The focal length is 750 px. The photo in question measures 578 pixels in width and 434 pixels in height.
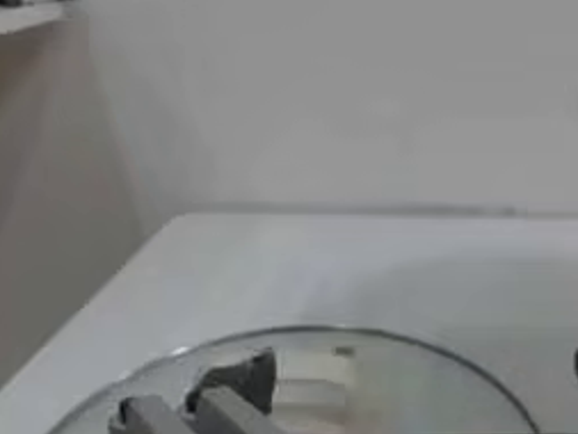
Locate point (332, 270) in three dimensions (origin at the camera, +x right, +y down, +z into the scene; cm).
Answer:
(3.7, 4.4, 62.0)

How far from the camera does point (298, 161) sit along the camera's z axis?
732mm

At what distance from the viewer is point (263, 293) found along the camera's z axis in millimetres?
597

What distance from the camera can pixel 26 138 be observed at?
788mm

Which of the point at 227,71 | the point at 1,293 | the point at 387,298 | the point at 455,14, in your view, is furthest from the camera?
the point at 1,293

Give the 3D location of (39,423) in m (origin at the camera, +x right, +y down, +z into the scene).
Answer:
(-0.146, 0.122, 0.472)

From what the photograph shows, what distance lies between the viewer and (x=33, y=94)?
770mm

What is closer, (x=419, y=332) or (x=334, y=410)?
(x=334, y=410)

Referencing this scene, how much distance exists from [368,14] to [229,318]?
29.6 cm

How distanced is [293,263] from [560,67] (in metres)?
0.29

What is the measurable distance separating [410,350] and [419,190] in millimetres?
255

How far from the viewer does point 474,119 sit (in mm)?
674

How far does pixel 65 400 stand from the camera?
0.49 m

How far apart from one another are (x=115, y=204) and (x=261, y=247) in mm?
196

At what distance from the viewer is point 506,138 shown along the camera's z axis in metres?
0.67

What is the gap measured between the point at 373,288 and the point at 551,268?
5.78 inches

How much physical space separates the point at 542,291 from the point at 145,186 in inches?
16.23

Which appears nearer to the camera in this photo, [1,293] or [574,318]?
[574,318]

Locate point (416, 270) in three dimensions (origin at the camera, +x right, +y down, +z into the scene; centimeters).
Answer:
(10.5, 4.4, 60.6)

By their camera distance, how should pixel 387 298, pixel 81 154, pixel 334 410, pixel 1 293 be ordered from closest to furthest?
1. pixel 334 410
2. pixel 387 298
3. pixel 81 154
4. pixel 1 293

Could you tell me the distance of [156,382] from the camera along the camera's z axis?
496 millimetres

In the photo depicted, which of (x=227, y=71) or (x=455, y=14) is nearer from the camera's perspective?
(x=455, y=14)

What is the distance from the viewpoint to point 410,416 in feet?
1.41
